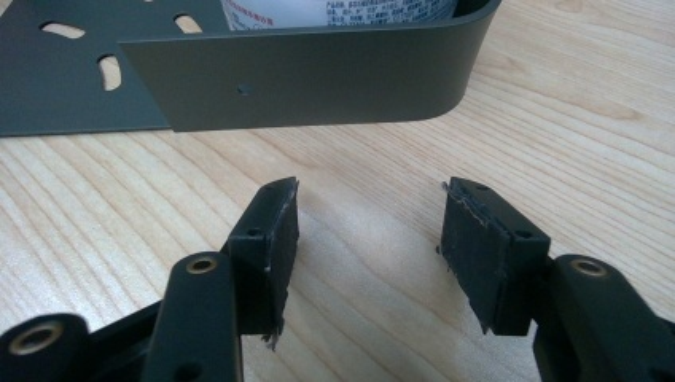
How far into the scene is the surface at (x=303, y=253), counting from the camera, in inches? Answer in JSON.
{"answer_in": 4.3}
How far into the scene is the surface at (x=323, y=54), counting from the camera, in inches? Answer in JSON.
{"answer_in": 4.2}
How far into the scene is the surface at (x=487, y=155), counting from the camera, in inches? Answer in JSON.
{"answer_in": 5.0}
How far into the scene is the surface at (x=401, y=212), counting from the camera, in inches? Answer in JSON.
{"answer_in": 4.5}
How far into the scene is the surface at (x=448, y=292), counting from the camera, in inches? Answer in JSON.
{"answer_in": 4.0}
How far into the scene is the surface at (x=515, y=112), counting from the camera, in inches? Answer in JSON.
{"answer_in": 5.4}
